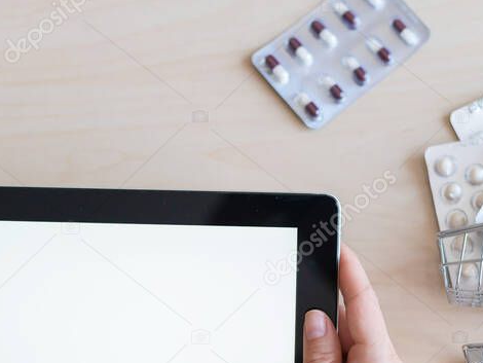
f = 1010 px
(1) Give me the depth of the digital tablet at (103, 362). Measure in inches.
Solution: ~20.3 inches
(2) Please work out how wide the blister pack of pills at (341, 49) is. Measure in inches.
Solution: ~2.2 inches
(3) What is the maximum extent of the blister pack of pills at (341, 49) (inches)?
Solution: ~3.4 inches
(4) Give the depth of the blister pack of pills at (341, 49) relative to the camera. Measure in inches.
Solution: ~22.4 inches
